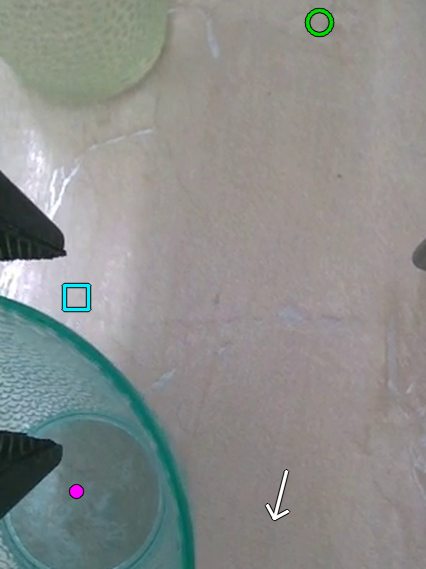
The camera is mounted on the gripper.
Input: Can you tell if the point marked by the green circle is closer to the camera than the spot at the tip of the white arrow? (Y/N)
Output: N
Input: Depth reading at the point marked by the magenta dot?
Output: The scene depth at the point marked by the magenta dot is 6.4 inches.
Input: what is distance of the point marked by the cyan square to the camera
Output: Along the camera's viewing axis, the point marked by the cyan square is 7.0 inches out.
